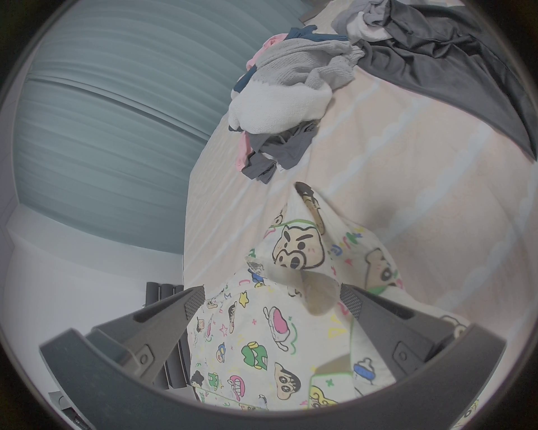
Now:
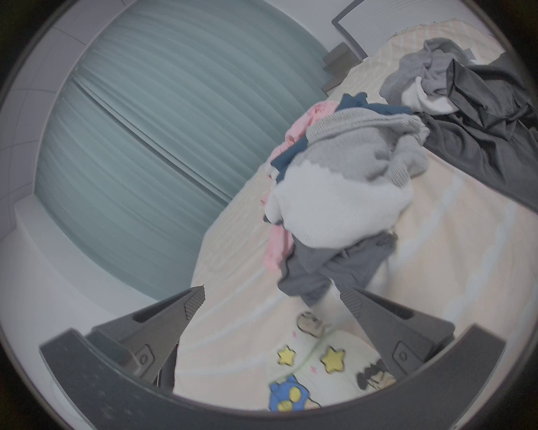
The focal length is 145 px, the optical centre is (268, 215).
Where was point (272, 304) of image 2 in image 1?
[243, 192]
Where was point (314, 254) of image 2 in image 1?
[257, 138]
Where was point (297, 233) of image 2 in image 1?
[246, 127]
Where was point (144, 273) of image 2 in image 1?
[142, 228]
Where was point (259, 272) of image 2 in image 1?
[234, 177]
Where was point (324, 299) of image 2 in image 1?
[273, 175]
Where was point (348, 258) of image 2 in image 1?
[285, 143]
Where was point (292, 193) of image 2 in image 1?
[242, 103]
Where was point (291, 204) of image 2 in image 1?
[242, 110]
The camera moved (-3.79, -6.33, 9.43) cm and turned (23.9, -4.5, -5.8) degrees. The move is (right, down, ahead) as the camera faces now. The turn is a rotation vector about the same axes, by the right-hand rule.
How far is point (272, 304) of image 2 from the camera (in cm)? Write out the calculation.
Match in image 1: (243, 192)
Lens distortion: too large to triangulate
Depth by eye ≈ 20.7 cm
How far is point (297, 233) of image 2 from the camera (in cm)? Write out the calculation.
Match in image 1: (246, 127)
Lens distortion: too large to triangulate
Depth by eye ≈ 15.5 cm
